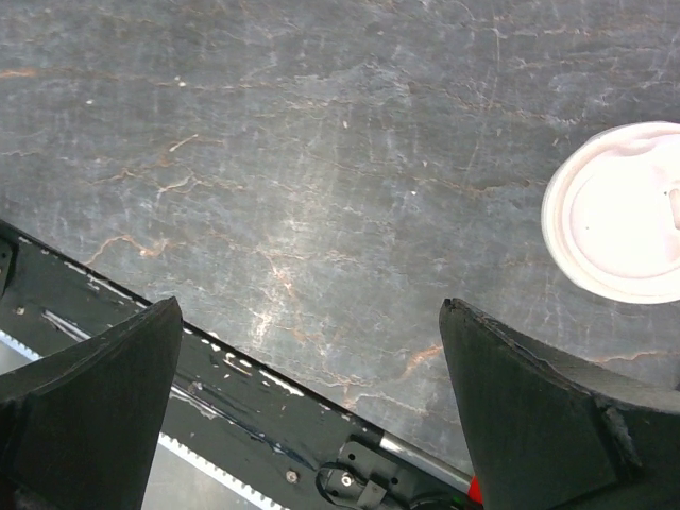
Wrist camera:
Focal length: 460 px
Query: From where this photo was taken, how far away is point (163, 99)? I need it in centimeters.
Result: 42.3 centimeters
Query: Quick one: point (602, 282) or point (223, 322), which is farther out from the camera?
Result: point (223, 322)
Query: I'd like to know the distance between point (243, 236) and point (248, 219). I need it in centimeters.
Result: 1.6 centimeters
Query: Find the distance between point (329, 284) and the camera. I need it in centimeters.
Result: 39.5 centimeters
